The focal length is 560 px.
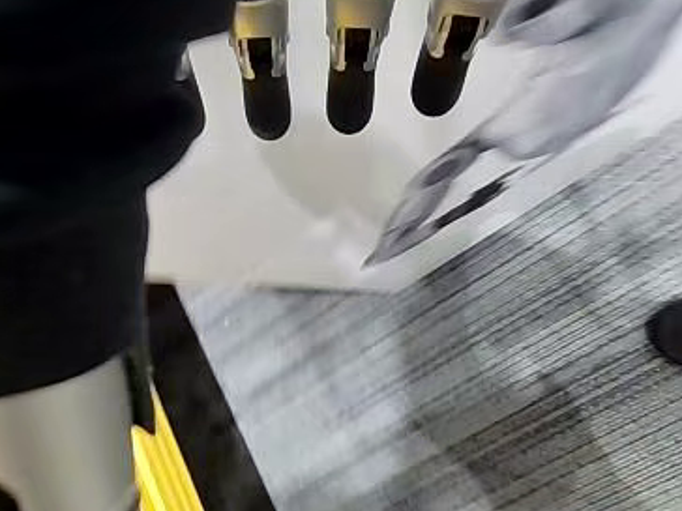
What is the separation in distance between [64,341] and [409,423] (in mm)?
579

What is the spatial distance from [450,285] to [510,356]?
9.0cm

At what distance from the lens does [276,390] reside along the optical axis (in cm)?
66.6

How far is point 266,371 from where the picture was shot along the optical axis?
0.67 meters

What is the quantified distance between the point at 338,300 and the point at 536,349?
0.696 ft

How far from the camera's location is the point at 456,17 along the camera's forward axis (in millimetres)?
126

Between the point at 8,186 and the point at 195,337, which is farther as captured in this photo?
the point at 195,337

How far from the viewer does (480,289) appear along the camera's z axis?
1.907 feet

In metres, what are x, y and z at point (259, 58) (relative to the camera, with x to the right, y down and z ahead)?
(-0.020, -0.048, 0.133)

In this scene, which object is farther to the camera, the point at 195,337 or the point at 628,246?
the point at 195,337

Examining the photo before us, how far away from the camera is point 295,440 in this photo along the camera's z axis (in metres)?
0.66

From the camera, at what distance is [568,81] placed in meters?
0.29

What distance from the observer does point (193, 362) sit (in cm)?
70.9

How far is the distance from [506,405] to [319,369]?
0.667 feet

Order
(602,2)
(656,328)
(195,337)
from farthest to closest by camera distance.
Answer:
(195,337) > (656,328) > (602,2)

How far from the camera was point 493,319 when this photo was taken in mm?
577

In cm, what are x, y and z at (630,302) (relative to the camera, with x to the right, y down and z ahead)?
(26.4, 4.2, 53.0)

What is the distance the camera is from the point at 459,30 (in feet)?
0.43

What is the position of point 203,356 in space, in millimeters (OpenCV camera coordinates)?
(-175, 127, 704)

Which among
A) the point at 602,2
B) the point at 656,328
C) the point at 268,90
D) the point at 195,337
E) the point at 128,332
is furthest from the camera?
the point at 195,337

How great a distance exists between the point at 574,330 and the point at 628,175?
154mm

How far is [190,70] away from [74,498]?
0.190ft

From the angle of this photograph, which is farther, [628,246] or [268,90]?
[628,246]
